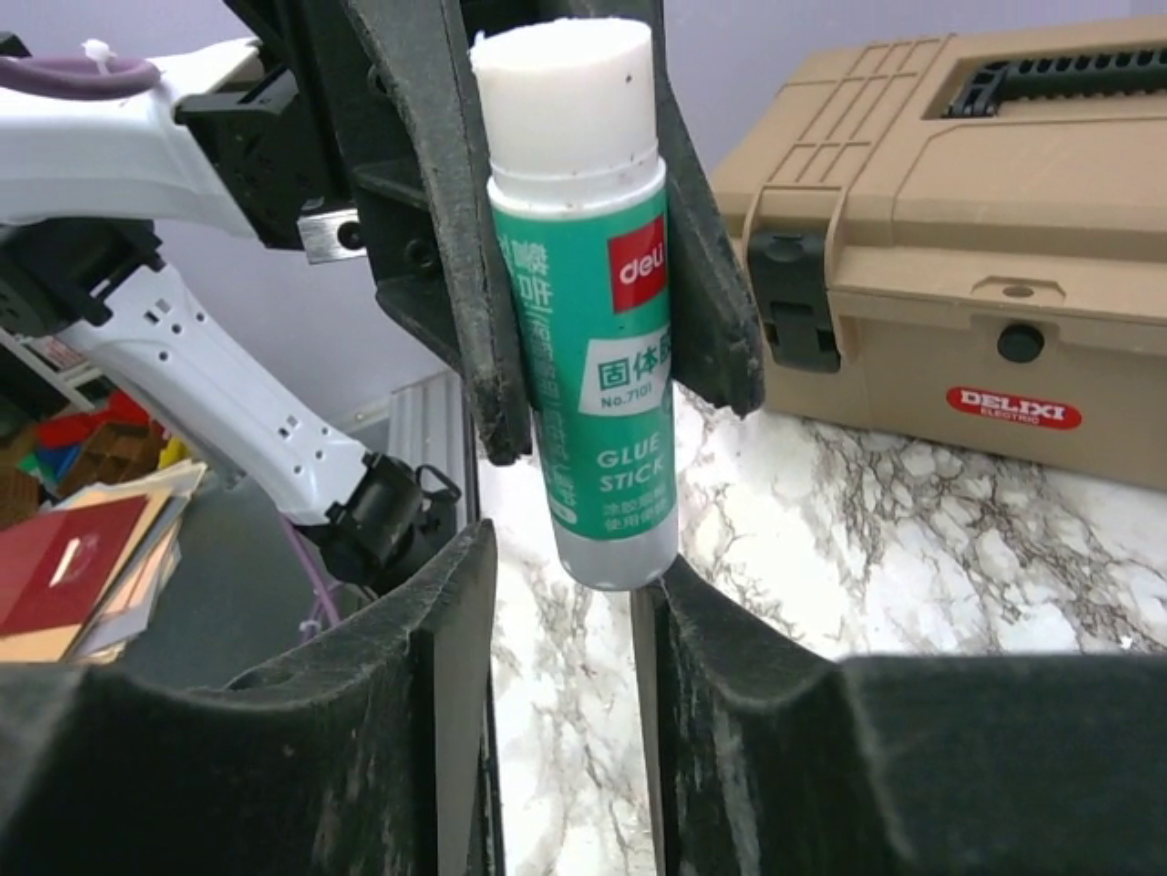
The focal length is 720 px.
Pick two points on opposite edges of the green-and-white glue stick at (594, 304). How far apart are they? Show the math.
Real size ≈ 1.7 cm
Edge pixels: (516, 312), (668, 297)
Size in the image = √((668 − 516)² + (312 − 297)²) = 153 px
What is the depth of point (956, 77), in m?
0.468
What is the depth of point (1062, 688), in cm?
3.2
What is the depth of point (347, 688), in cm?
6.6
